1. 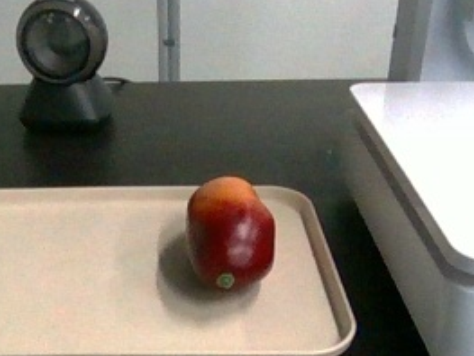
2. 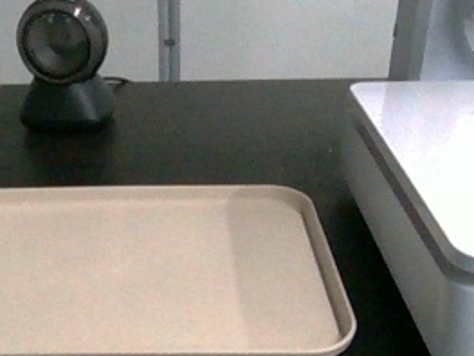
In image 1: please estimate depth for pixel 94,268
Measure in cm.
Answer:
about 51.3 cm
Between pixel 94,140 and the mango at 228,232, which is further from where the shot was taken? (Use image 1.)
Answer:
pixel 94,140
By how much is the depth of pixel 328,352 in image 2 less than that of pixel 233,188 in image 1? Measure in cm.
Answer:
8.4 cm
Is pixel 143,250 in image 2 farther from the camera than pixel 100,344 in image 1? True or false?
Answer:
true
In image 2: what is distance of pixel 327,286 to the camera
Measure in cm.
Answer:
about 49.7 cm
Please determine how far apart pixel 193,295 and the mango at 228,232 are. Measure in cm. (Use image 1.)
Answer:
about 5.3 cm
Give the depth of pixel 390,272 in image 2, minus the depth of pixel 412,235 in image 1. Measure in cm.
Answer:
7.2 cm
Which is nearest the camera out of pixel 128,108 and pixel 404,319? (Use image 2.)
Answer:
pixel 404,319
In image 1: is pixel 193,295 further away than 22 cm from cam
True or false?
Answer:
true
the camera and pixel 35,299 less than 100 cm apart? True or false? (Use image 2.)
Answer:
true
